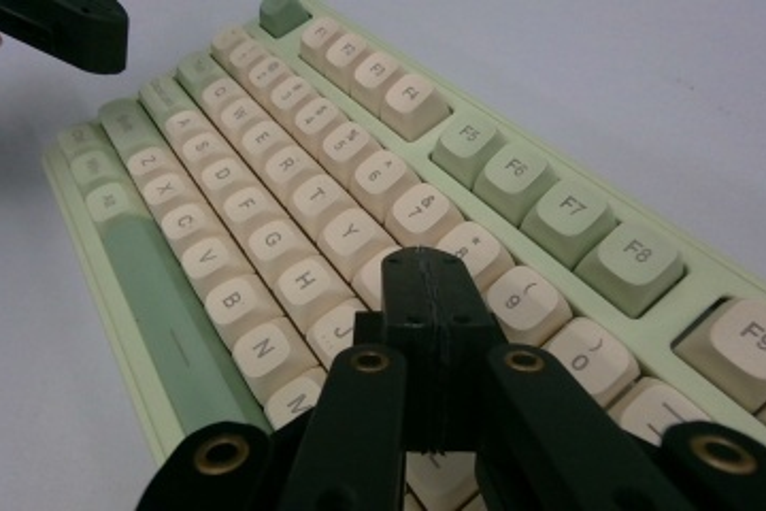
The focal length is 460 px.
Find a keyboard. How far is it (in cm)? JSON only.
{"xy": [292, 158], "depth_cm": 15.4}
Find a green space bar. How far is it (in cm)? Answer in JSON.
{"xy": [207, 390], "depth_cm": 11.6}
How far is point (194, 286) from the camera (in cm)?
13.6
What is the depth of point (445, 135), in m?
0.140
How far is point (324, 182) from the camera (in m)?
0.145
